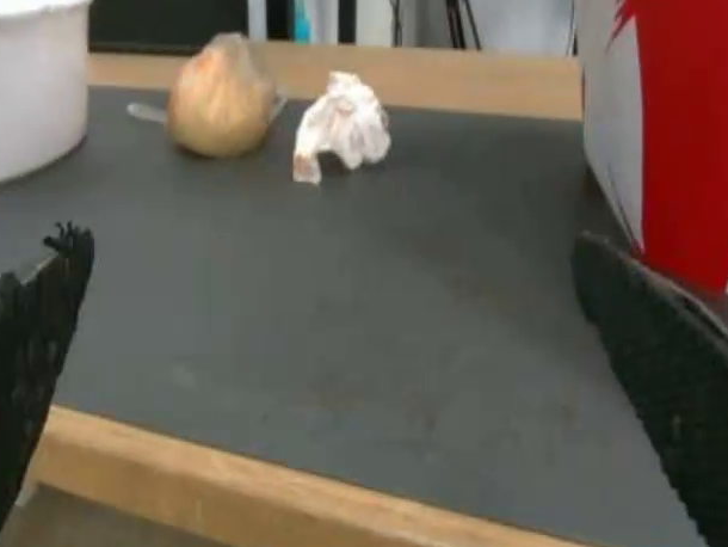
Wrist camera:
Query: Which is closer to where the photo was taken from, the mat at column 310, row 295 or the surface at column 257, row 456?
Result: The surface at column 257, row 456, I think.
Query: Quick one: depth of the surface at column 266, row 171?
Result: About 42.6 centimeters from the camera.
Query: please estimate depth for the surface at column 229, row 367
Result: It's roughly 26.5 centimeters from the lens.
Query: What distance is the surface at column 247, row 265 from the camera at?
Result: 32.9 centimeters, roughly.
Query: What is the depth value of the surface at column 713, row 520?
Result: About 9.4 centimeters.
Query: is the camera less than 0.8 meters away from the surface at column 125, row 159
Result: Yes.
